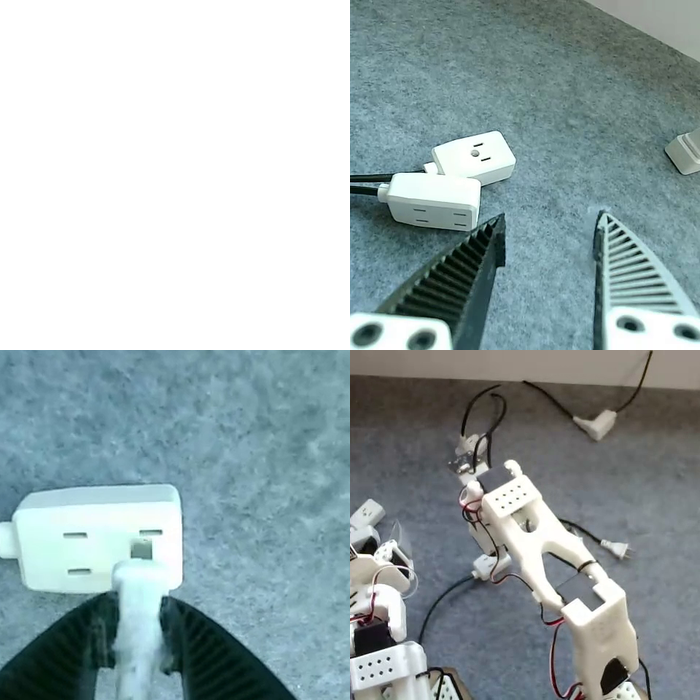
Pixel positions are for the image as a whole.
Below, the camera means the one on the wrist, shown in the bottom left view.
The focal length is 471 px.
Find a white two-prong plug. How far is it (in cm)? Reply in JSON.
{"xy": [137, 623], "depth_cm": 11.8}
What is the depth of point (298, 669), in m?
0.187
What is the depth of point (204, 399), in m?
0.139
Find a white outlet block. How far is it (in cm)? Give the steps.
Position in the image: (99, 547)
Edges: (88, 487), (88, 592)
Span in the image = 592 - 487 = 105 px
Physical span ≈ 3.2 cm
Distance from the camera = focal length · physical span / span in the image = 471 · 3.2 / 105 = 14.4 cm
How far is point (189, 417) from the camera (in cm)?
14.1
